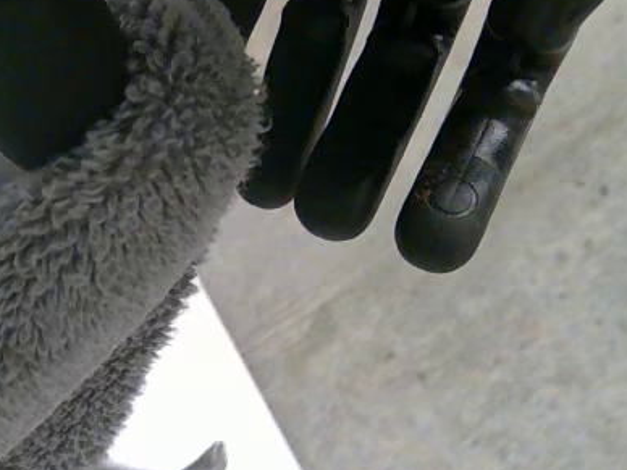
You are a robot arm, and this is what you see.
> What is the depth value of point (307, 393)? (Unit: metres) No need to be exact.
0.73 metres
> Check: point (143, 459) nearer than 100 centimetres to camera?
yes
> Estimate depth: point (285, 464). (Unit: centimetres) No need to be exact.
68 centimetres
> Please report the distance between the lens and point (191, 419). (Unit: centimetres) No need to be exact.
59 centimetres
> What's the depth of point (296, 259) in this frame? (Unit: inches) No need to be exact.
30 inches
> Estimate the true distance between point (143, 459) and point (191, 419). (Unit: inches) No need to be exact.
4 inches
